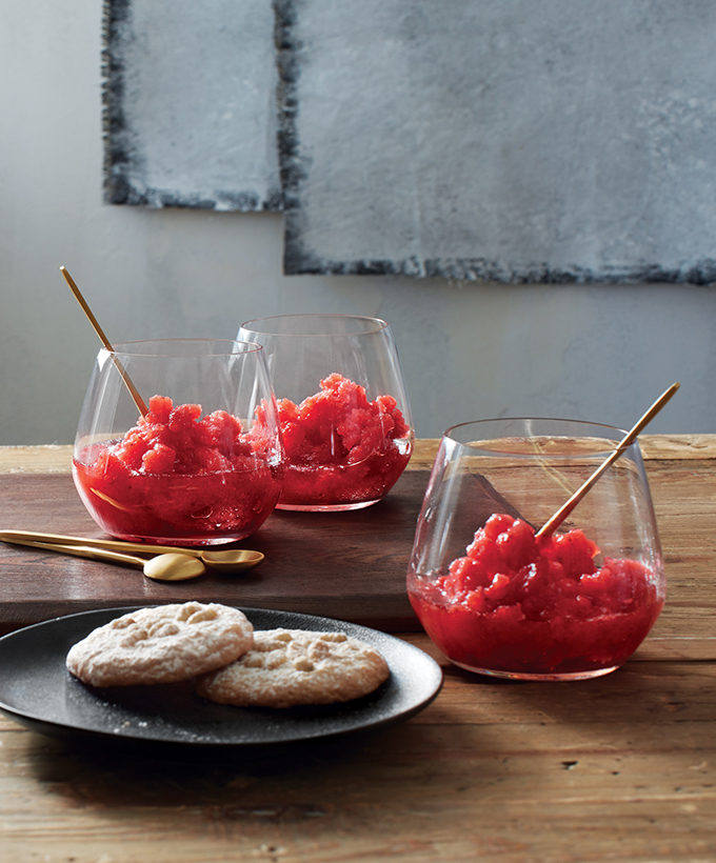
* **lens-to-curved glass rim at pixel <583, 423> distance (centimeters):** 55.3
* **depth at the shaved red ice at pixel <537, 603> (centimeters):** 50.7
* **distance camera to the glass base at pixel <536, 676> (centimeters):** 52.1
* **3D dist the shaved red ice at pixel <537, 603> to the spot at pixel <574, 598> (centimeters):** 1.5
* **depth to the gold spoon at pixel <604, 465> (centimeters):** 51.5
